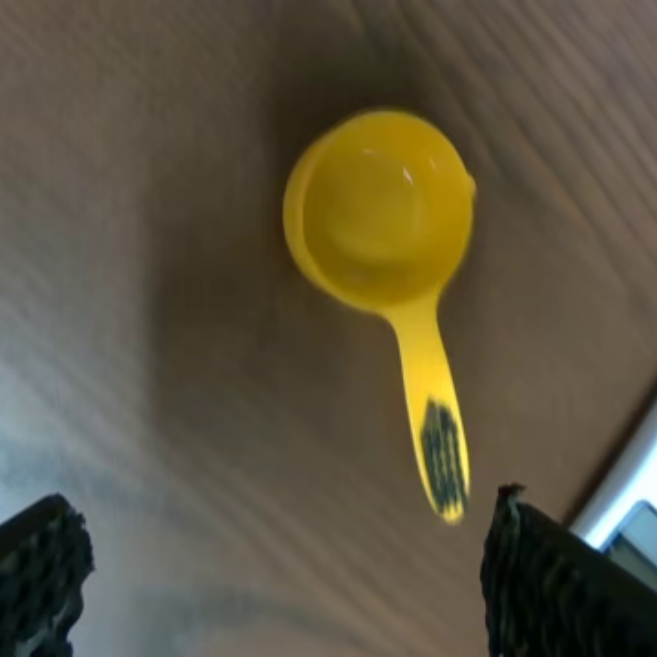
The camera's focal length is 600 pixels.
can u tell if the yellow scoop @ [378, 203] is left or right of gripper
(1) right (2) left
(1)
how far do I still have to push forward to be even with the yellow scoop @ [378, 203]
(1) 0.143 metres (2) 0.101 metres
(1)
